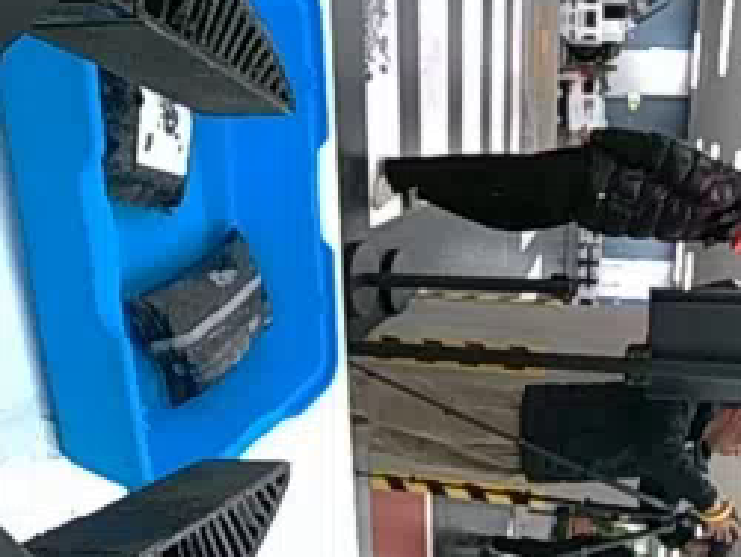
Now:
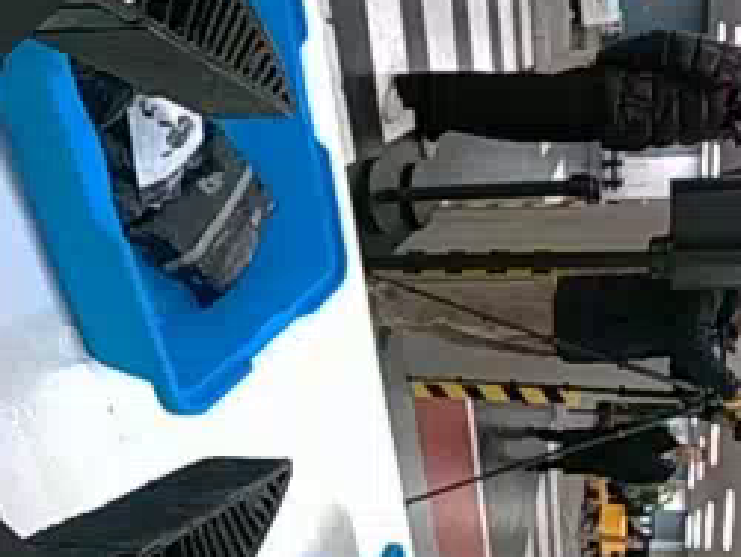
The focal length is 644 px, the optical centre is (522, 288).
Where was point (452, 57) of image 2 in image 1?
[442, 148]
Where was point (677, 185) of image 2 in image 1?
[656, 294]
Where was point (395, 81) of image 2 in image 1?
[386, 166]
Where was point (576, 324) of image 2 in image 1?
[546, 427]
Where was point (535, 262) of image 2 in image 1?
[509, 359]
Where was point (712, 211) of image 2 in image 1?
[689, 323]
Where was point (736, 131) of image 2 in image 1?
[713, 246]
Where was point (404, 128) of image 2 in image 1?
[390, 214]
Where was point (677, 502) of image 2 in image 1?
out of view
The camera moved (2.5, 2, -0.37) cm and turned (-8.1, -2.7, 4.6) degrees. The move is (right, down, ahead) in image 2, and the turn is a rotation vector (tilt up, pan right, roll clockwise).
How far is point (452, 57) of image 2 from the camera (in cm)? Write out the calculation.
Same point in image 1: (442, 148)
Lens distortion: small
Without the rotation = (442, 148) rotated by (8.1, 2.7, -4.6) degrees = (455, 56)
Parallax in x = 455 − 452 = 3 px, too small to triangulate
Depth by eye ≈ 372.2 cm
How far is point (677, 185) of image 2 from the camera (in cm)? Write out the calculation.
Same point in image 1: (656, 294)
Lens distortion: small
Without the rotation = (656, 294) rotated by (8.1, 2.7, -4.6) degrees = (686, 190)
Parallax in x = 686 − 677 = 9 px, too small to triangulate
Depth by eye ≈ 185.0 cm
